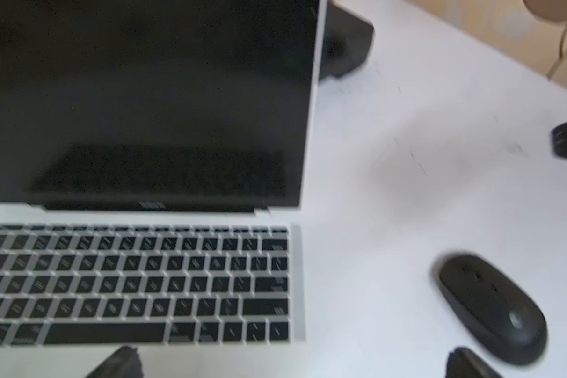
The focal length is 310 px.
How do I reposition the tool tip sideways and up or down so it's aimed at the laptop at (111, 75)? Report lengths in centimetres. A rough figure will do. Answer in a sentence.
To line the gripper up with the laptop, it should move 13 centimetres to the left and 5 centimetres up.

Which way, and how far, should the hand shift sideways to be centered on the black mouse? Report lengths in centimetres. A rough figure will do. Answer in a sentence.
For the fingers to line up with the black mouse, the hand should shift 17 centimetres to the right.

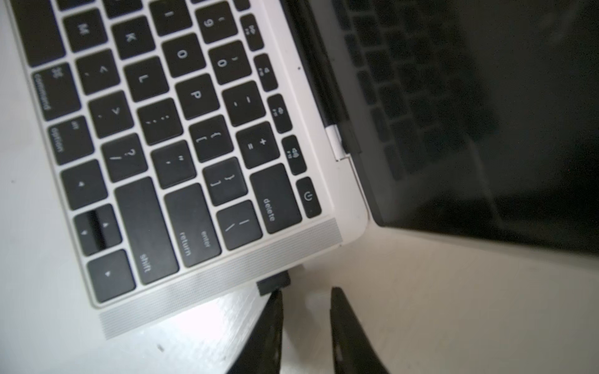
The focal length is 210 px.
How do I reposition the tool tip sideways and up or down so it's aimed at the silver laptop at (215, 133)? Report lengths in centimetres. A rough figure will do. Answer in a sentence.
To line the gripper up with the silver laptop at (215, 133), it should move 4 centimetres to the left and 7 centimetres up.

